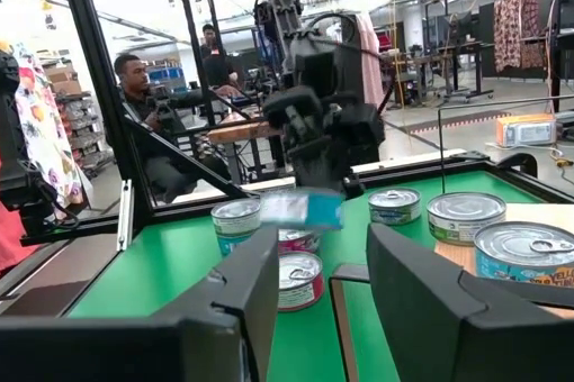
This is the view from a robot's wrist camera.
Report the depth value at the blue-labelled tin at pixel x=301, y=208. 38.1cm
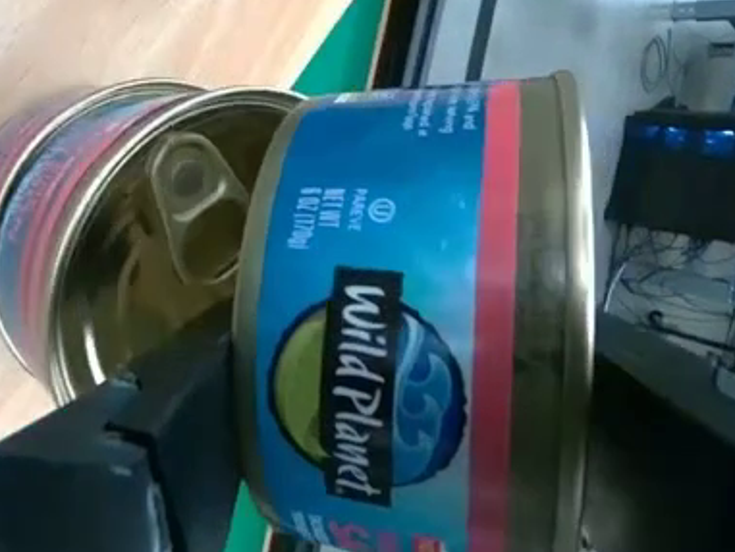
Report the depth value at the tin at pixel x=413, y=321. 8.0cm
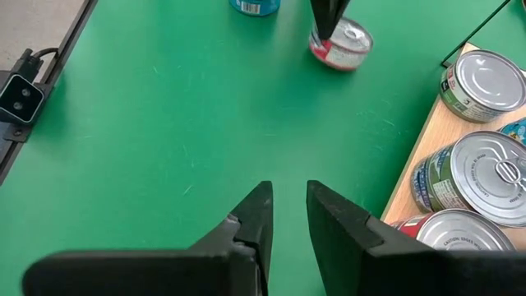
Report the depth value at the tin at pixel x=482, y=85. 30.3cm
